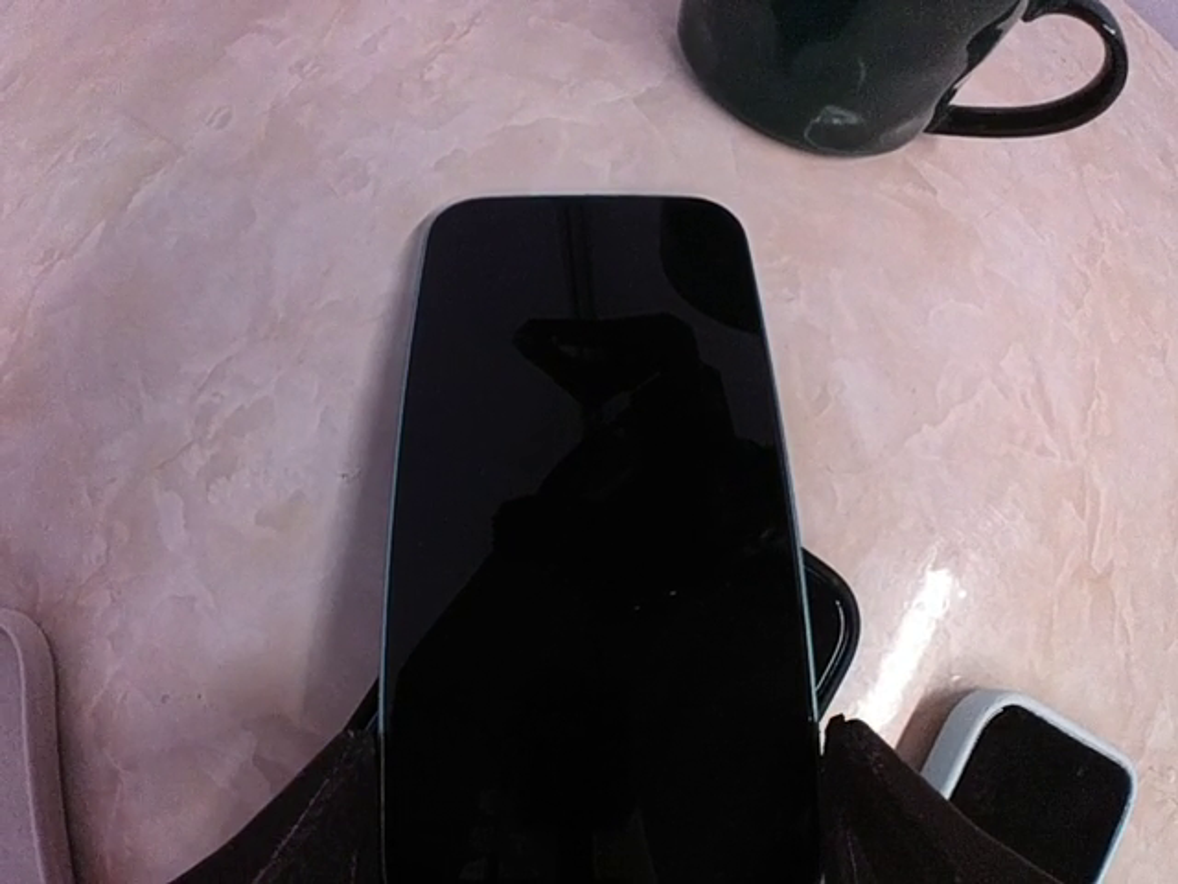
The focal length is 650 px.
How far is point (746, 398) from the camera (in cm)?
12.1
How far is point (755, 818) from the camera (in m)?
0.089
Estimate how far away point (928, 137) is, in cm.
17.2
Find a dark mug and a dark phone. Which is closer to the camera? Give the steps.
Dark mug: at (829, 74), depth: about 13.1 cm
Dark phone: at (599, 717), depth: about 9.7 cm
Depths: 9.7 < 13.1
Closer to the camera: dark phone
